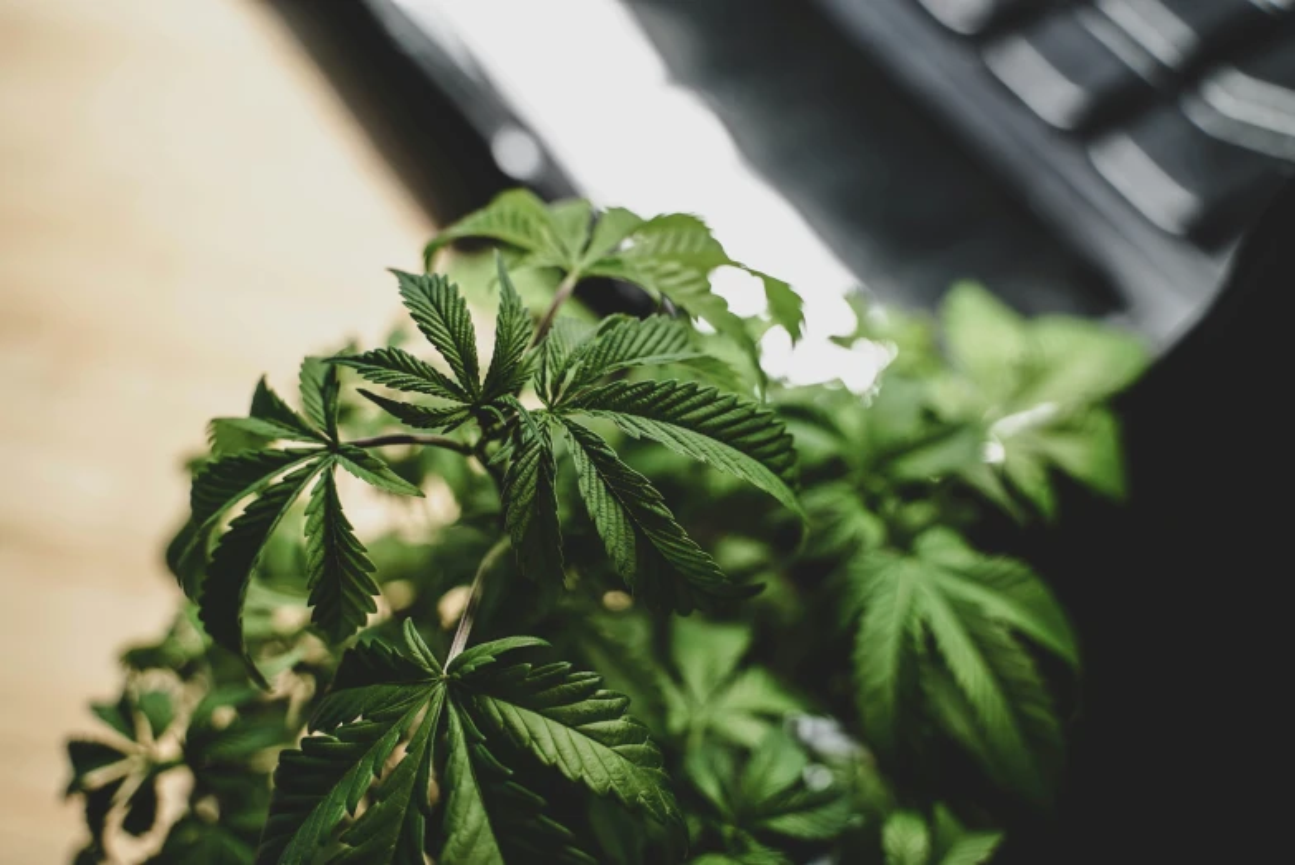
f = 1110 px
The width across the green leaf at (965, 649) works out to 4.0 cm.
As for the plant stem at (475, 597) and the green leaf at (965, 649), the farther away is the green leaf.
